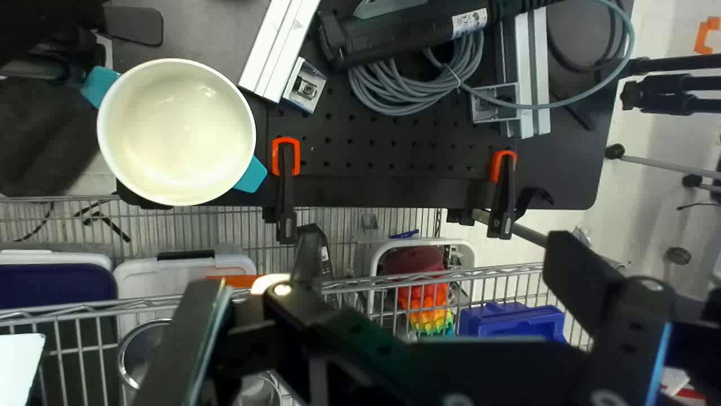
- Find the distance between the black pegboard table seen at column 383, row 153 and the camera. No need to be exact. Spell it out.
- four hundred seventy-four millimetres
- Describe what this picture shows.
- A robot's wrist camera looks down at a black table with holes in it, holding a cream-coloured round dish with teal handles, a coiled grey cable and orange-tipped clamps, with wire baskets of assorted items beside it.
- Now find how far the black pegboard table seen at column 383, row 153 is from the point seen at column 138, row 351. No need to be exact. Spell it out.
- three hundred sixty-three millimetres
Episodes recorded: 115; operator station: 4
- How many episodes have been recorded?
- 115 episodes have been recorded.
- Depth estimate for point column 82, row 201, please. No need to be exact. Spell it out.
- one thousand thirty-three millimetres
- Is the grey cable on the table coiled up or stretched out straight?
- Most of the grey cable is coiled up in a loose bundle.
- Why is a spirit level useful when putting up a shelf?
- It shows whether the shelf is perfectly horizontal.
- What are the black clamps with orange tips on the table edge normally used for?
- Holding things firmly in place
